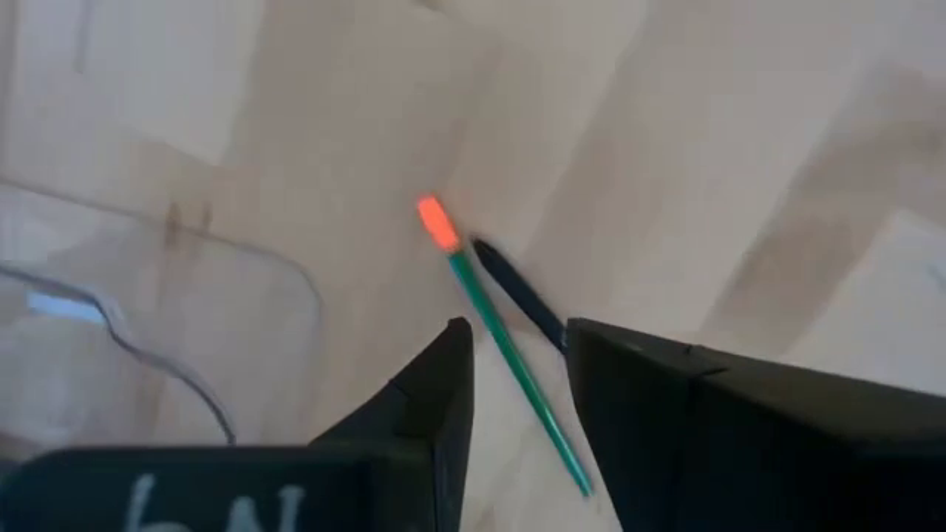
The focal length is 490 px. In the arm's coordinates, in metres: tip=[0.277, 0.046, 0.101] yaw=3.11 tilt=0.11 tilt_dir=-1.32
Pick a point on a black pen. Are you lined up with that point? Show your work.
Black pen: pixel (516, 296)
Where the gripper would land: (503, 240)
Offset right in the image: about 0.007 m
Offset up in the image: about -0.025 m
Image right, in the arm's axes = (cos(yaw), sin(yaw)) = (cos(3.11), sin(3.11)) = (-1.000, 0.032)
Image up, in the arm's axes = (-sin(yaw), cos(yaw)) = (-0.032, -1.000)
Move = offset right * image right + offset up * image up = 0.007 * (-1.000, 0.032) + (-0.025) * (-0.032, -1.000) = (-0.006, 0.025) m
Target = tip + move = (0.277, 0.046) + (-0.006, 0.025) = (0.271, 0.071) m
Distance to move = sqrt((-0.006)^2 + 0.025^2) = 0.026 m
Lined up (within 0.02 m)? 0.026 >= 0.02, so no
